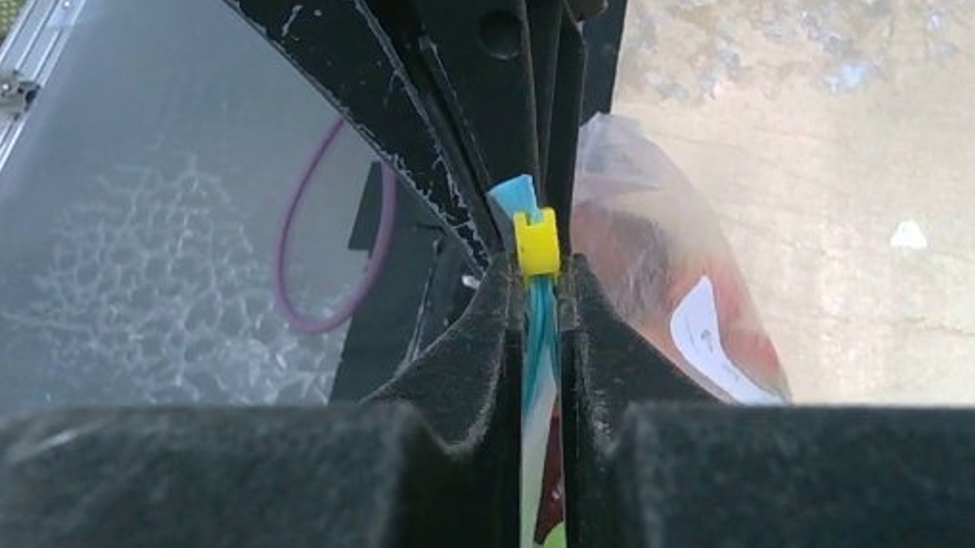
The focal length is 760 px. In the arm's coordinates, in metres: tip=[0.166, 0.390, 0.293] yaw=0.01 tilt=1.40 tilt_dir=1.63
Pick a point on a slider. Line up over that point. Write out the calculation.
Slider: pixel (535, 238)
Where the gripper would land: (705, 468)
Gap right in the image ≈ 0.001 m
Gap up in the image ≈ 0.004 m
Image right, in the arm's axes = (cos(yaw), sin(yaw)) = (cos(0.01), sin(0.01)) = (1.000, 0.010)
Image up, in the arm's axes = (-sin(yaw), cos(yaw)) = (-0.010, 1.000)
Move = gap right × image right + gap up × image up = 0.001 × (1.000, 0.010) + 0.004 × (-0.010, 1.000) = (0.001, 0.004) m
New position = tip + move = (0.166, 0.390) + (0.001, 0.004) = (0.167, 0.394) m
Length of the move = √(0.001² + 0.004²) = 0.004 m
Lined up already (within 0.02 m)? 0.004 < 0.02, so yes
